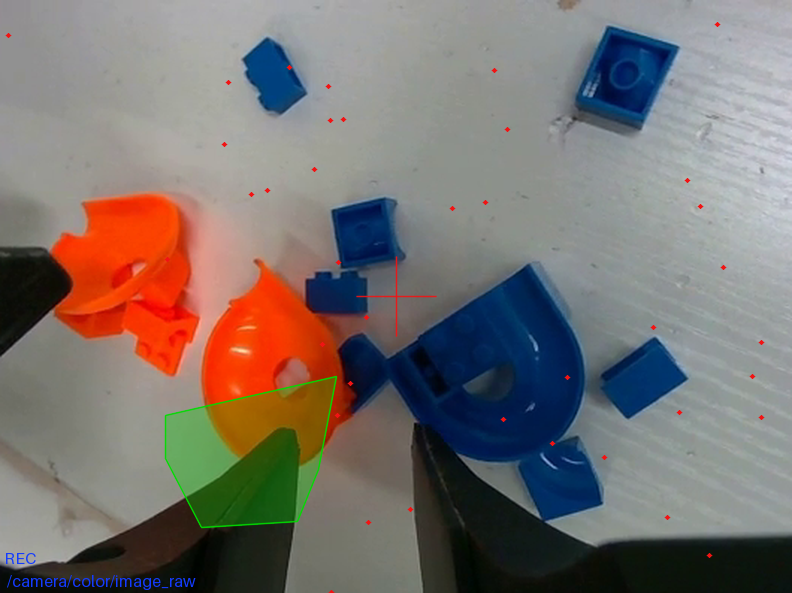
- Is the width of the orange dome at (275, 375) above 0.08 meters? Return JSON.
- {"value": false}
